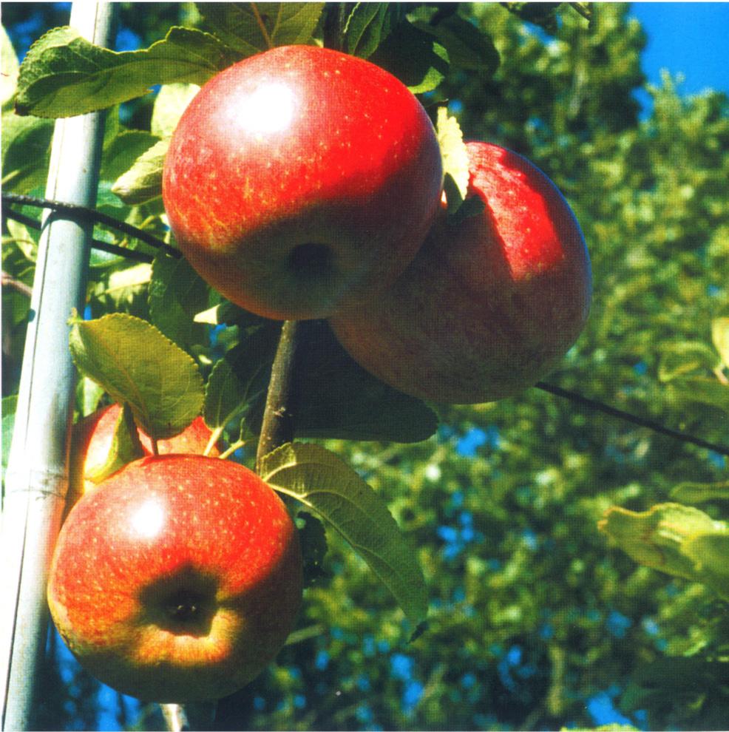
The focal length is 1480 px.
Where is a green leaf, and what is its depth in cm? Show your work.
Position in the image: (109, 71)
Edge pixels: (18, 84), (235, 55)
Span in the image = √((235 - 18)² + (84 - 55)²) = 219 px
Physical span ≈ 6.5 cm
Distance from the camera = focal length × physical span / span in the image = 1480 × 6.5 / 219 = 43.9 cm
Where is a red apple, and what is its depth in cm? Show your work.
Position in the image: (302, 181)
Edge pixels: (178, 243), (426, 114)
Span in the image = √((426 - 178)² + (243 - 114)²) = 280 px
Physical span ≈ 7.8 cm
Distance from the camera = focal length × physical span / span in the image = 1480 × 7.8 / 280 = 41.2 cm
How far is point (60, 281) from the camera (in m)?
0.436
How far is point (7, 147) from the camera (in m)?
0.559
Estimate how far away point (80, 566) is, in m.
0.417
